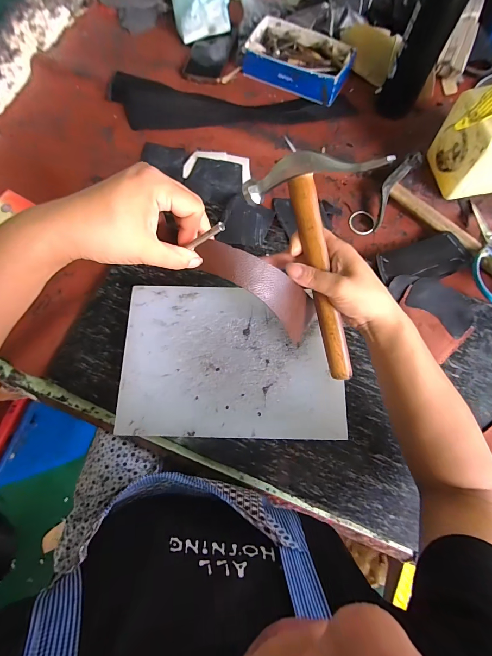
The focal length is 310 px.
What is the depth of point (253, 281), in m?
0.300
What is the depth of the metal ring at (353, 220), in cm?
52.1
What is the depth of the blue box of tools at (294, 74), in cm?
57.0
